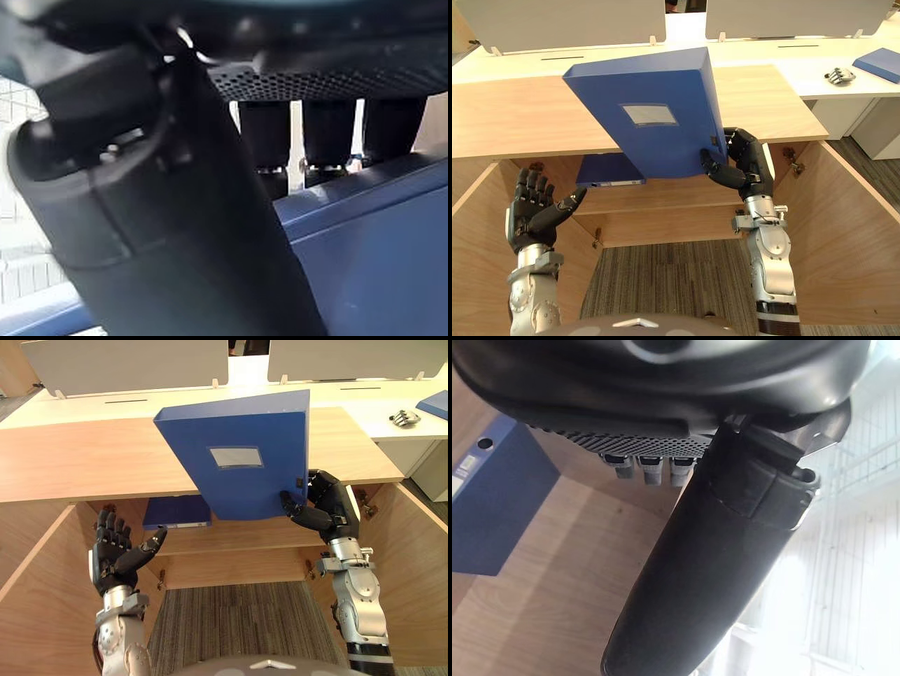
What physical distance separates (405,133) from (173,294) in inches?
3.44

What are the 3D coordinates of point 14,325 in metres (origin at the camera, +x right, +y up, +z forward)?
(-0.061, -0.046, 0.125)

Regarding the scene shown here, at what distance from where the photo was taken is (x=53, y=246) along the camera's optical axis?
0.212ft

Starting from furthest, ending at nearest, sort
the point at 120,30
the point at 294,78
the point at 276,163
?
the point at 276,163 → the point at 294,78 → the point at 120,30

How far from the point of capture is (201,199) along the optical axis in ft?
0.20

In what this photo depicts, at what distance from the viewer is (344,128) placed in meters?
0.12

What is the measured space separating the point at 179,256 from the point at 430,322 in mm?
87

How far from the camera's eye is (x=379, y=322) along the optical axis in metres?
0.11

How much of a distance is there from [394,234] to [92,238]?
0.08m

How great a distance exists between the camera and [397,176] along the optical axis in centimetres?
10.7

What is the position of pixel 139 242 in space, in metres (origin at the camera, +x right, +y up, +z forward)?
(-0.012, -0.011, 0.062)

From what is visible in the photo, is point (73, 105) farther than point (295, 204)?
No

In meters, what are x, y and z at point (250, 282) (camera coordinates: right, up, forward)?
(0.005, -0.019, 0.068)

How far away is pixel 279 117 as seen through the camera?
0.12 m

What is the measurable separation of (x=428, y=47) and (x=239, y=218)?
39 mm

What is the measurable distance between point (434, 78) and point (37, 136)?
73 mm

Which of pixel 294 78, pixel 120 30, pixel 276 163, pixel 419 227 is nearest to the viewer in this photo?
pixel 120 30

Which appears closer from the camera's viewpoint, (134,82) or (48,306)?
(134,82)

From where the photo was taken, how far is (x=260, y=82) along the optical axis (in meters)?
0.09

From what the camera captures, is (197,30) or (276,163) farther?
(276,163)

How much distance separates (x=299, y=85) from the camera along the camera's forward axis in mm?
89

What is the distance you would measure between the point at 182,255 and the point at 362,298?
0.229 ft

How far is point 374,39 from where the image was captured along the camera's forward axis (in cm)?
5.9
